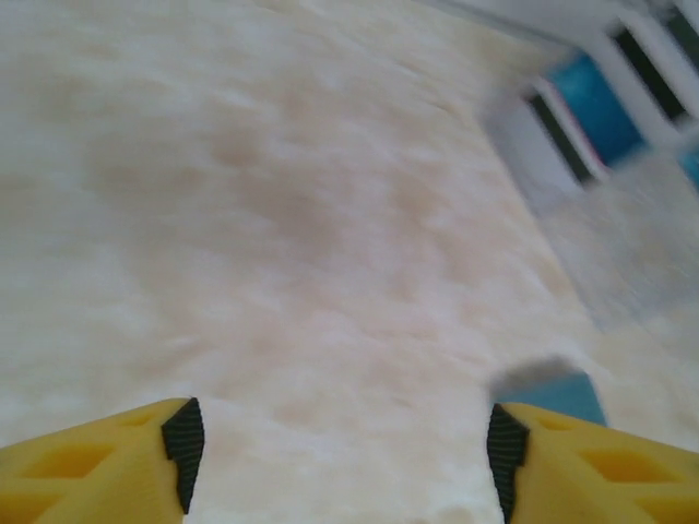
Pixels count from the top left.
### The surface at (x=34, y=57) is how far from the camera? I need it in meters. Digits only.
0.277

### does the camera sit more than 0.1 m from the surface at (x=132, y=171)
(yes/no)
Yes

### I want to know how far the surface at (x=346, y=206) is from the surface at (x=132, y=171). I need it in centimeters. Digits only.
14.1

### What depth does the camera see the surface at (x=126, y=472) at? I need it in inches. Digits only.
2.5

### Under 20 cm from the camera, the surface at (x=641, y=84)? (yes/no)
No

